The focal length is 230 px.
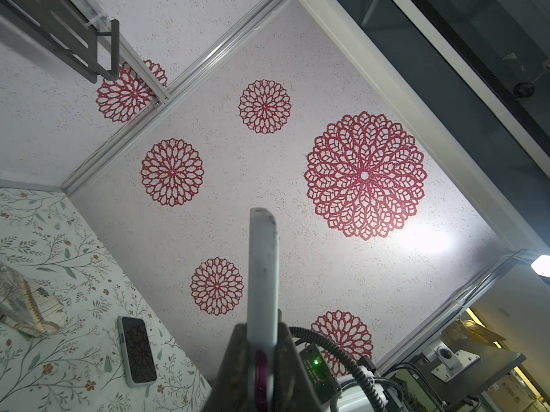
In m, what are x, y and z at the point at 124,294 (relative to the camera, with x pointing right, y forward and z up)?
(-0.396, 0.590, -0.217)

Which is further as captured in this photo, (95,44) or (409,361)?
(409,361)

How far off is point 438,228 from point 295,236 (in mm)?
455

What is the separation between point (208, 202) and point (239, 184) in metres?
0.112

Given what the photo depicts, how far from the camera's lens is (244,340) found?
0.261 ft

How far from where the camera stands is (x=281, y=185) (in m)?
0.742

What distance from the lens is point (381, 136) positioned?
0.754 m

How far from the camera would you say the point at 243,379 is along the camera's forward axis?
66 mm

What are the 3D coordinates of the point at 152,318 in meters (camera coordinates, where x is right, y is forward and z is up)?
(-0.339, 0.625, -0.289)

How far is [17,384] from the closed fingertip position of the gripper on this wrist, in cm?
45.7

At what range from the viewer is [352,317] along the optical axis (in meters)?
0.744

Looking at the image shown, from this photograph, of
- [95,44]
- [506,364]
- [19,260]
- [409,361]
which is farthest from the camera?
[409,361]

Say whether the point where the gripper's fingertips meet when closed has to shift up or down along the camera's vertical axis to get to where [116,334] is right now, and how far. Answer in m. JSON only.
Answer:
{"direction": "down", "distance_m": 0.215}

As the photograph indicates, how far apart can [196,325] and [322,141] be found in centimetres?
67.7

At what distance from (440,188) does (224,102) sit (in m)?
0.735

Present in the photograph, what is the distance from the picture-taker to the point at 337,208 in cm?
74.7

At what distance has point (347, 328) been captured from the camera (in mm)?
743

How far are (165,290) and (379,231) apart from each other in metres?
0.700

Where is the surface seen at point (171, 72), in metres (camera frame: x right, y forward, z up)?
(-0.306, 0.664, 0.368)

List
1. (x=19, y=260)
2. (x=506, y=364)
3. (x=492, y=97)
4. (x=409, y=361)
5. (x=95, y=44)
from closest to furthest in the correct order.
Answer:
(x=95, y=44) → (x=19, y=260) → (x=506, y=364) → (x=409, y=361) → (x=492, y=97)

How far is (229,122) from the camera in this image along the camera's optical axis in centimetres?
73.8

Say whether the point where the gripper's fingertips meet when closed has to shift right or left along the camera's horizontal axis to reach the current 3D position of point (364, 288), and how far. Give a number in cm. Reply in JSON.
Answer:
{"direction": "right", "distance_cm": 28.4}

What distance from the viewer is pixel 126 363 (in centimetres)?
46.4

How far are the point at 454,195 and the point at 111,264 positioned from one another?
1.048 meters

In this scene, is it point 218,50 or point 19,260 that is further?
point 218,50

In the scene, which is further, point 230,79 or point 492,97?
point 492,97

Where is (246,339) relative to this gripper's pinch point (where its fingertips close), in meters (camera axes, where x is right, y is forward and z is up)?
(-0.005, -0.020, 0.009)
